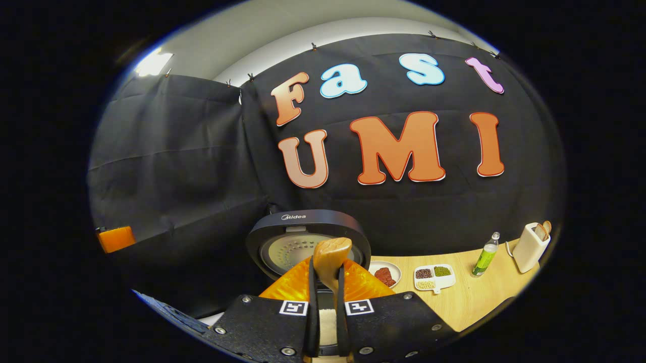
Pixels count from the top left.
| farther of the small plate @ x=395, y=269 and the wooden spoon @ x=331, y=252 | the small plate |
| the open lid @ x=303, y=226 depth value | 21.7 centimetres |
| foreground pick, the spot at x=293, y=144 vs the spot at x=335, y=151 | the spot at x=335, y=151 |
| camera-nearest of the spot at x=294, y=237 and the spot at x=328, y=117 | the spot at x=294, y=237 |
